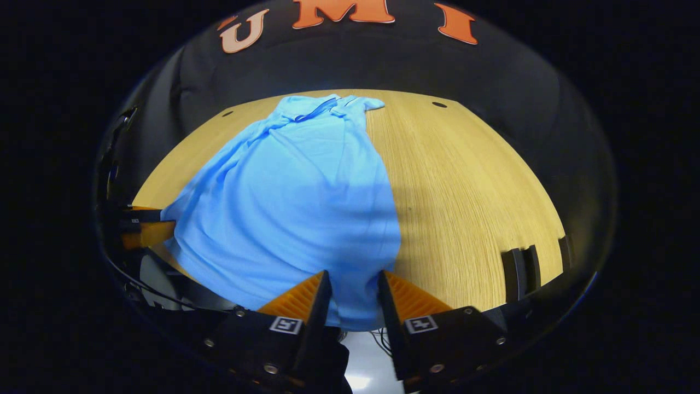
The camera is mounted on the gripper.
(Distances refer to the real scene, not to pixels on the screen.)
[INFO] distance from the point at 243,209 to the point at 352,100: 0.399 metres
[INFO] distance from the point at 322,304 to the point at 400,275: 0.075 metres
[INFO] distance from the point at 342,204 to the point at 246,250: 0.117 metres
